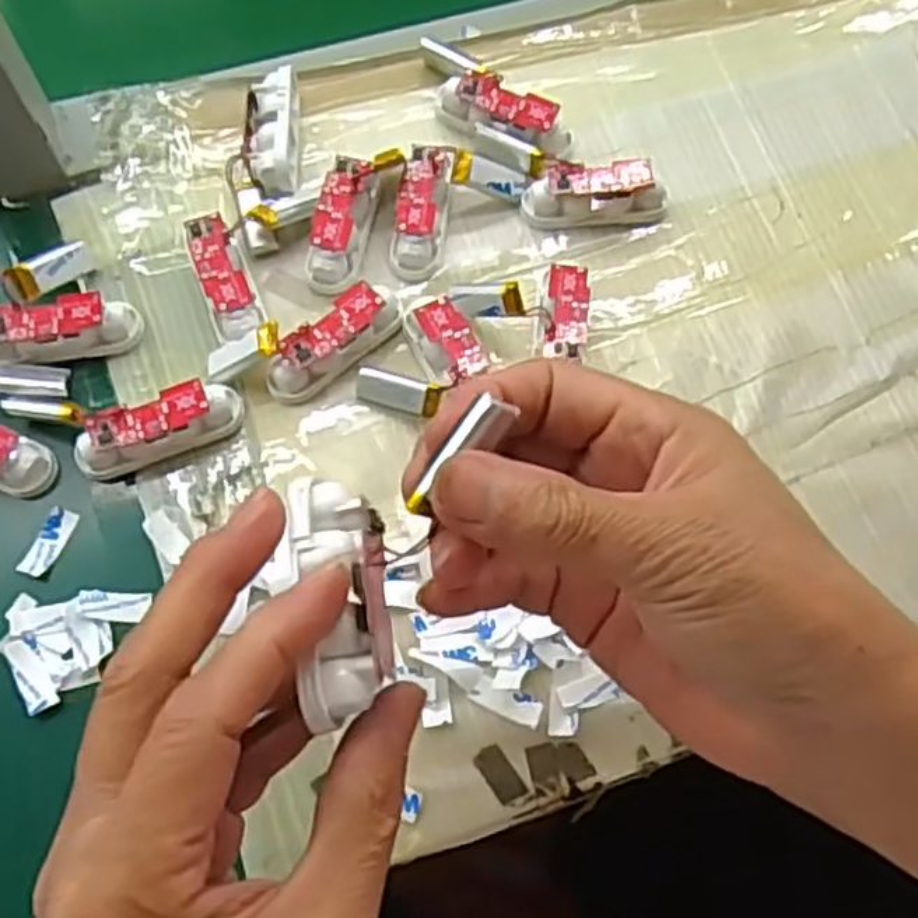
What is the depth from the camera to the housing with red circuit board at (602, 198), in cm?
38.7
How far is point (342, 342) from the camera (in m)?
0.35
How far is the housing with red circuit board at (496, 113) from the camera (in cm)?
39.8
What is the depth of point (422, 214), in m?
0.37
